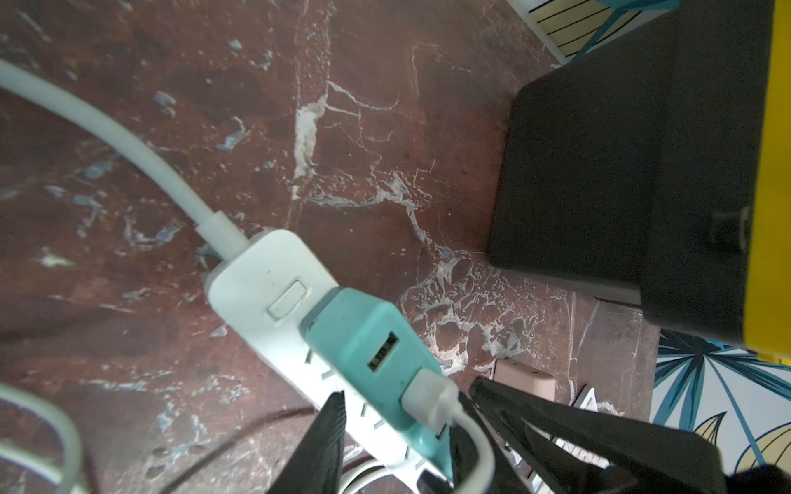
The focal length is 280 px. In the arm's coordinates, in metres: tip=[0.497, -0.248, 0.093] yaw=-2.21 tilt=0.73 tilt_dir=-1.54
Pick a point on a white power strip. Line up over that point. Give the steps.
White power strip: pixel (265, 289)
Where the gripper would land: (394, 402)
Error right in the picture ≈ -0.032 m
Error up in the picture ≈ 0.033 m
Picture right, in the arm's axes = (cos(yaw), sin(yaw)) = (cos(-2.21), sin(-2.21)) = (-0.597, -0.803)
Picture up, in the arm's axes = (-sin(yaw), cos(yaw)) = (0.803, -0.597)
Move = error right × picture right + error up × picture up = -0.032 × (-0.597, -0.803) + 0.033 × (0.803, -0.597) = (0.046, 0.006) m
Goal = tip + move = (0.497, -0.248) + (0.046, 0.006) = (0.543, -0.242) m
Length of the move = √(0.046² + 0.006²) = 0.046 m
Lined up before moving (within 0.02 m)? 0.046 ≥ 0.02, so no
